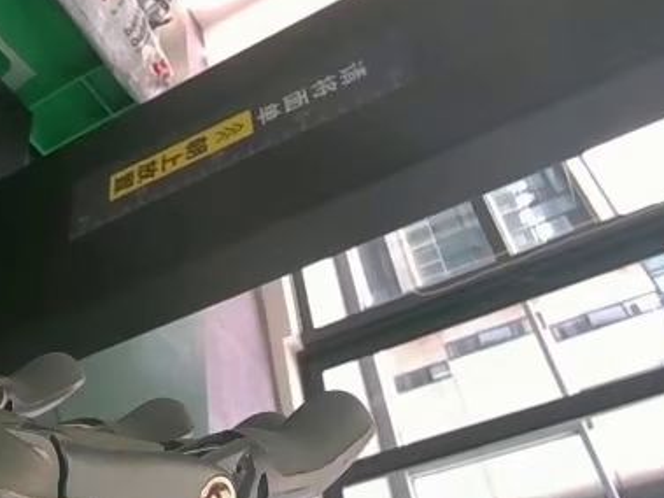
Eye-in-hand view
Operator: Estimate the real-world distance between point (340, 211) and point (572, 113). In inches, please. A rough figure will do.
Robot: 3 inches
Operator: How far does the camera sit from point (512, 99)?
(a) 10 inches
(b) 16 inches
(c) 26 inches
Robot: (a) 10 inches
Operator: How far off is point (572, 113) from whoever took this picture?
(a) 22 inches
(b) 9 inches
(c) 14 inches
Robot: (b) 9 inches
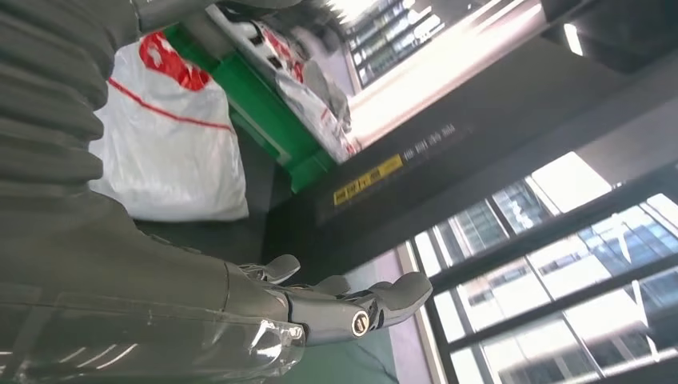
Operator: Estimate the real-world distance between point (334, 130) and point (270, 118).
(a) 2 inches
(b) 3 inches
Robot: (b) 3 inches
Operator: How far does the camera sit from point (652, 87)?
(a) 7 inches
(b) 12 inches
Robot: (a) 7 inches
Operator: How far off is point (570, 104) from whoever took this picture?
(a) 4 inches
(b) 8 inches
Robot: (b) 8 inches
